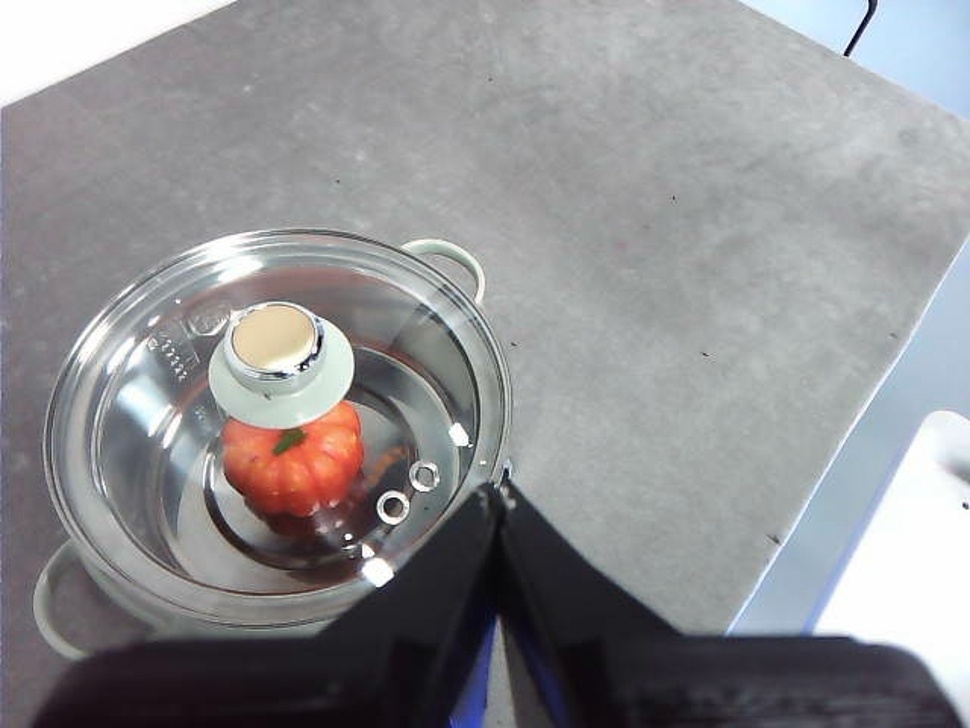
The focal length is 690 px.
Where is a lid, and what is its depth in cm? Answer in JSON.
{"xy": [258, 329], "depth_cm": 33.2}
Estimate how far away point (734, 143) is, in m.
0.732
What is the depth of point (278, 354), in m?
0.327
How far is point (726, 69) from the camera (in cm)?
79.9
